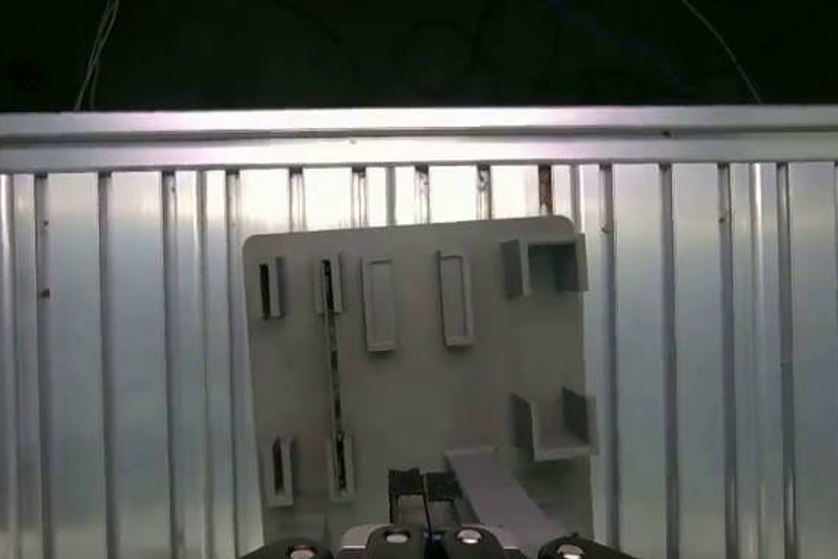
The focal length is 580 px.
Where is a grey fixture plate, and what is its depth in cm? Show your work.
Position in the image: (447, 342)
Endpoints: (253, 394), (583, 374)
Size in the image = sqrt((583 - 253)^2 + (394 - 374)^2) = 331 px
Physical size: about 20.6 cm
Depth = focal length * physical size / size in the image = 580 * 20.6 / 331 = 36.1 cm
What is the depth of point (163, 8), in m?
1.179
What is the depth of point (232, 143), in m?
0.364
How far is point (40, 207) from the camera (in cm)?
36.2
